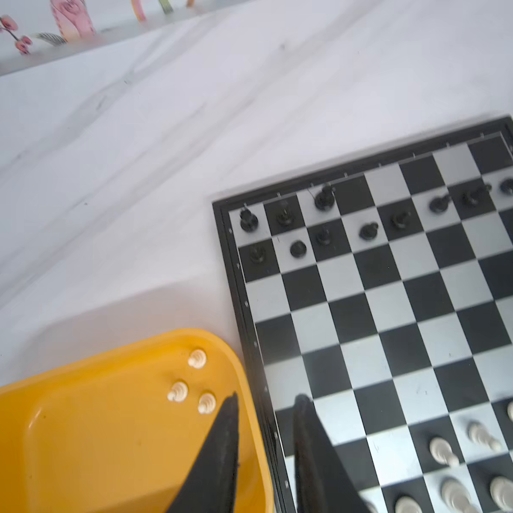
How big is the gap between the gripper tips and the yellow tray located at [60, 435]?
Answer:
0.299 metres
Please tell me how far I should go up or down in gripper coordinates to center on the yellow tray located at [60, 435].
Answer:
down by 0.191 metres
